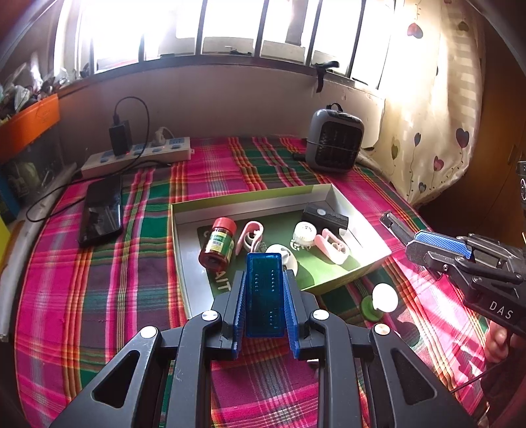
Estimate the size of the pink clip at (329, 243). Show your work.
Physical size ≈ 4.4 cm
Edges: (319, 234), (346, 259)
Apparent size = √((346 - 319)² + (259 - 234)²) = 37 px
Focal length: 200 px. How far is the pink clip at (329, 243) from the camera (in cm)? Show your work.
Depth = focal length · physical size / apparent size = 200 · 4.4 / 37 = 23.8 cm
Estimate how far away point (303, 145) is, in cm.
49.9
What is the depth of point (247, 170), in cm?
36.0
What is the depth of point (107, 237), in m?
0.21
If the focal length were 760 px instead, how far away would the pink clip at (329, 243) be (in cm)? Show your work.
Depth = focal length · physical size / apparent size = 760 · 4.4 / 37 = 90.4 cm
